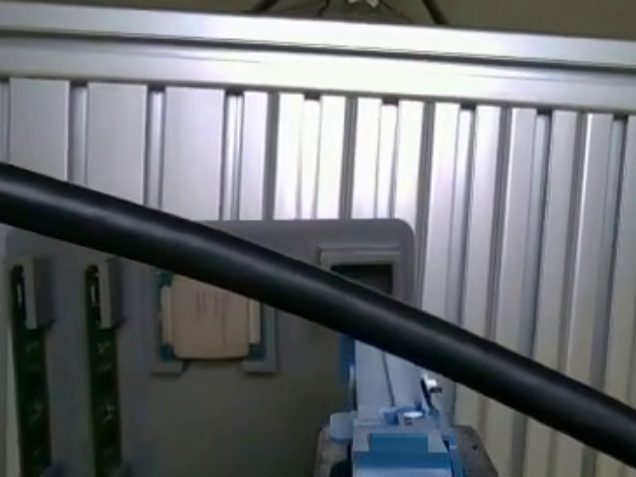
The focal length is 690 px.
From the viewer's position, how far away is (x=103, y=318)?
1.072 ft

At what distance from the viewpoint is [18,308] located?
32.7cm

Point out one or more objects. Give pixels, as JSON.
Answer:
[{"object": "black cable", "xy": [310, 289]}]

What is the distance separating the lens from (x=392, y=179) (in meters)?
0.35

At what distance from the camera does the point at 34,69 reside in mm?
354

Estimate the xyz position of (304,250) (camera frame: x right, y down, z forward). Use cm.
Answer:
(-0.6, 0.6, 34.4)

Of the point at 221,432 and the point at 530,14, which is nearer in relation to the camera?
the point at 221,432

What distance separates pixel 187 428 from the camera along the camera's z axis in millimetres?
353

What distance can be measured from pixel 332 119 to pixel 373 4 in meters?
0.71

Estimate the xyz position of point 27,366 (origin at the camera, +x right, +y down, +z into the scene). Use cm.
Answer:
(-14.0, 6.2, 33.3)

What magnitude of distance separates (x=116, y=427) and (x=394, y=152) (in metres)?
0.20

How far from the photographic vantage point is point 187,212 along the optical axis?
1.165 ft

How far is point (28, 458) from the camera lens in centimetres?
33.6

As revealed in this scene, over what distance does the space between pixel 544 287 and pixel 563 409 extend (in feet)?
0.92

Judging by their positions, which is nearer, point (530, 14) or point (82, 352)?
point (82, 352)

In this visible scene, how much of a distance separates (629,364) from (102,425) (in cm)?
27.5

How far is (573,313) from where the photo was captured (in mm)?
357
